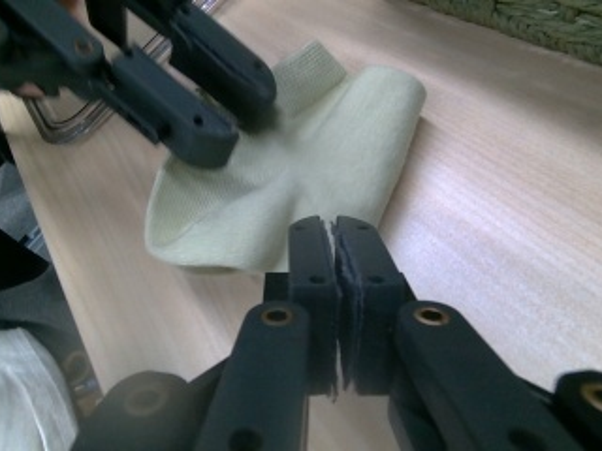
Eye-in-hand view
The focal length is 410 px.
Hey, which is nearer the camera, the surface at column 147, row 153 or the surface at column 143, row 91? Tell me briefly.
The surface at column 143, row 91 is nearer.
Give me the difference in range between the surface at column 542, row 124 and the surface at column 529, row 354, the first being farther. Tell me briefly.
The gap is 0.024m.
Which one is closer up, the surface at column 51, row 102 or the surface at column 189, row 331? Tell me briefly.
The surface at column 189, row 331.
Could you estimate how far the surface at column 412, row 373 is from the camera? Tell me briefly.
It's about 0.063m away.
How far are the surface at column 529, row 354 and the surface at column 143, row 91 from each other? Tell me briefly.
Straight line: 0.125m.
